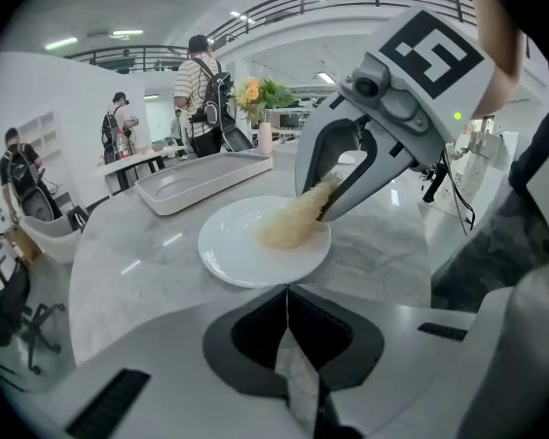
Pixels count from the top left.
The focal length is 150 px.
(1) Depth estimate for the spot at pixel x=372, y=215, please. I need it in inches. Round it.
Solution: The depth is 8 inches.
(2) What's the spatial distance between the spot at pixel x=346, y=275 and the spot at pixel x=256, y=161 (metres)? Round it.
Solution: Roughly 0.40 metres in a straight line.
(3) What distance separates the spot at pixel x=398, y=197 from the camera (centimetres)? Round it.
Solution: About 26 centimetres from the camera.
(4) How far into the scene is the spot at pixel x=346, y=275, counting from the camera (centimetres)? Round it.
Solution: Maybe 13 centimetres.
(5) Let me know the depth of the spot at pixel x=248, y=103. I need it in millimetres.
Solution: Maybe 442 millimetres.
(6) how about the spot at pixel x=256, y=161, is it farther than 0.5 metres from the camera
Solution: no
